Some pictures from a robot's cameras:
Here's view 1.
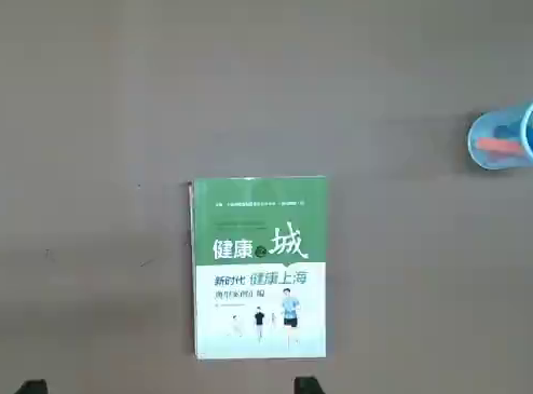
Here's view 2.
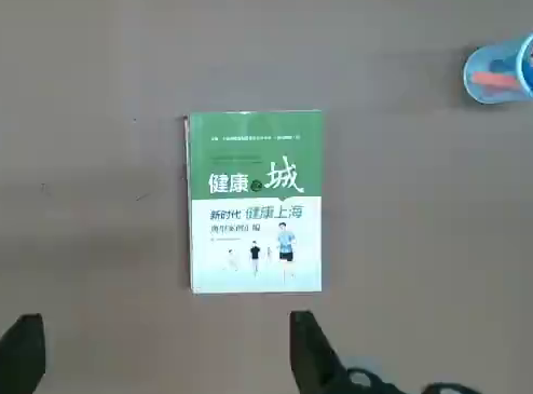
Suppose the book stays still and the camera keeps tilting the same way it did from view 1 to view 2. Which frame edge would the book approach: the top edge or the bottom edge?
the top edge
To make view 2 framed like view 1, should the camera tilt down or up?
up
